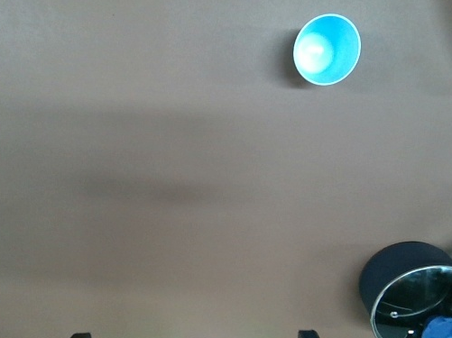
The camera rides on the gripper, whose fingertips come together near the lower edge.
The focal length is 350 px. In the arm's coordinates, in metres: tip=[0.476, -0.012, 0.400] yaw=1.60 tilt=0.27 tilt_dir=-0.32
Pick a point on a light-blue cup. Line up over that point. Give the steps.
Light-blue cup: pixel (328, 44)
Where the gripper would land: (234, 152)
Error right in the picture ≈ 0.125 m
Error up in the picture ≈ 0.148 m
Picture right, in the arm's axes = (cos(yaw), sin(yaw)) = (cos(1.60), sin(1.60)) = (-0.029, 1.000)
Picture up, in the arm's axes = (-sin(yaw), cos(yaw)) = (-1.000, -0.029)
Move = error right × picture right + error up × picture up = 0.125 × (-0.029, 1.000) + 0.148 × (-1.000, -0.029) = (-0.152, 0.121) m
New position = tip + move = (0.476, -0.012) + (-0.152, 0.121) = (0.324, 0.109) m
Distance to move = √((-0.152)² + 0.121²) = 0.194 m
Lined up to begin with (within 0.02 m)? 0.194 ≥ 0.02, so no
